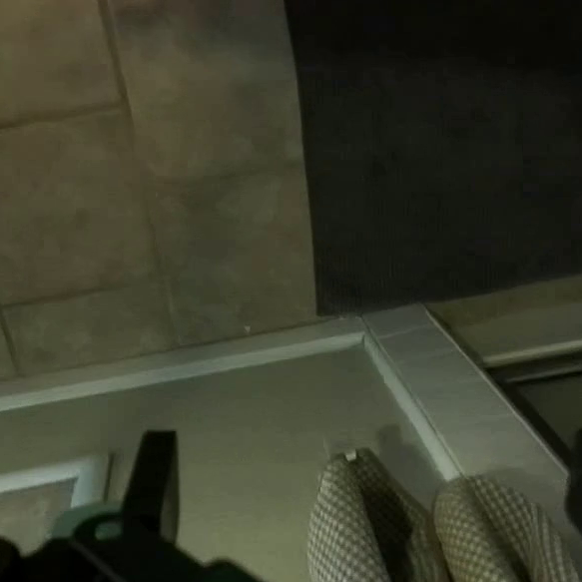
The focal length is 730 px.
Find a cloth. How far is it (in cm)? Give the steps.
Pixel: (468, 557)
Opposite edges: (307, 537), (560, 537)
Size in pixels = 560 - 307 = 253 px
True size ~ 21.3 cm
Depth = focal length * true size / size in pixels = 730 * 21.3 / 253 = 61.5 cm
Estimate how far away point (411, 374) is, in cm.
113.0
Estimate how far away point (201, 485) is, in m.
0.993
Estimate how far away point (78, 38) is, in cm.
111.1
